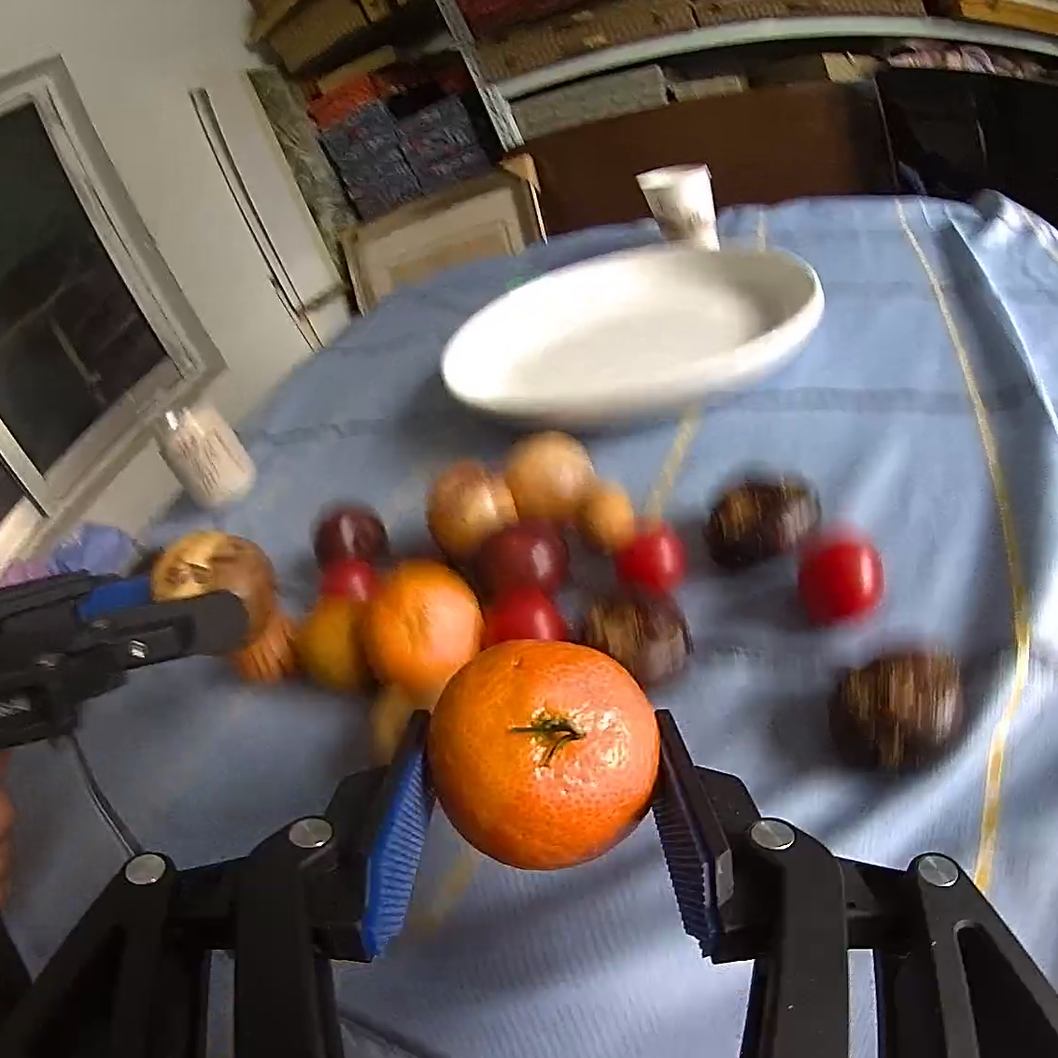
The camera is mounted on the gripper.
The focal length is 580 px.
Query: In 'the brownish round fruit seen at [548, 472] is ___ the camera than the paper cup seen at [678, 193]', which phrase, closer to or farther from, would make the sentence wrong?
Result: Farther from
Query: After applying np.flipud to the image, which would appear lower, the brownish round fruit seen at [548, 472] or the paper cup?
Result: The paper cup
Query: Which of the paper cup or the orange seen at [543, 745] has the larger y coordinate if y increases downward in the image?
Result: The orange
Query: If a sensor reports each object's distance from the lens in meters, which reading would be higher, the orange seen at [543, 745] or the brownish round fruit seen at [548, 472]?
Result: The brownish round fruit
